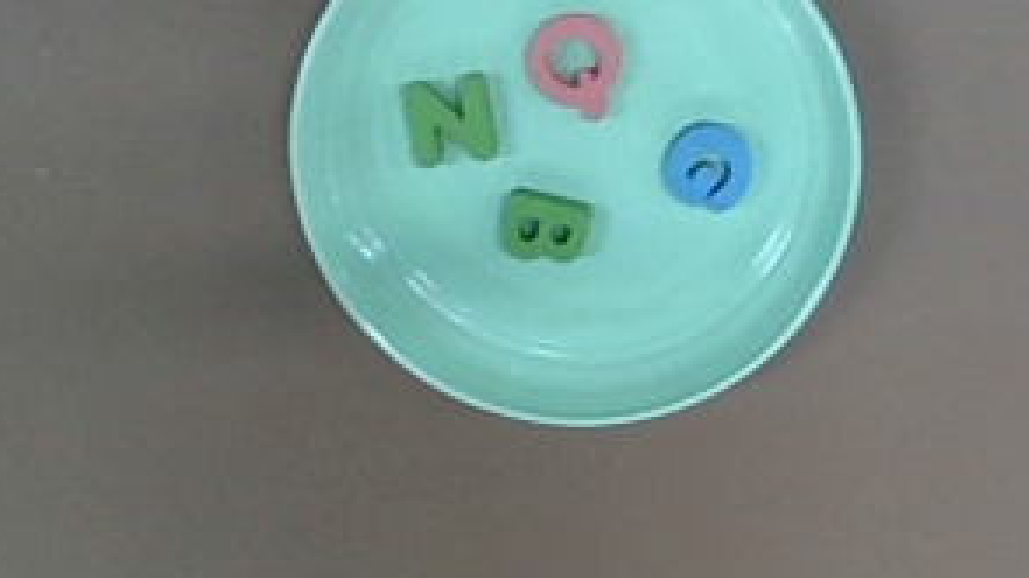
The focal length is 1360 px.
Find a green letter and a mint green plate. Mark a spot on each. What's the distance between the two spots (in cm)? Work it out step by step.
Green letter: at (540, 225), depth ≈ 49.5 cm
Mint green plate: at (680, 296), depth ≈ 50.8 cm
Offset across the image ≈ 5.7 cm
Depth offset = 50.8 - 49.5 = 1.3 cm
Distance = sqrt(offset across the image^2 + depth offset^2) = sqrt(5.7^2 + 1.3^2) = 5.8 cm
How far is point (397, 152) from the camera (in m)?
0.491
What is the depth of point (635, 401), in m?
0.505
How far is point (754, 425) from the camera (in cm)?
53.0
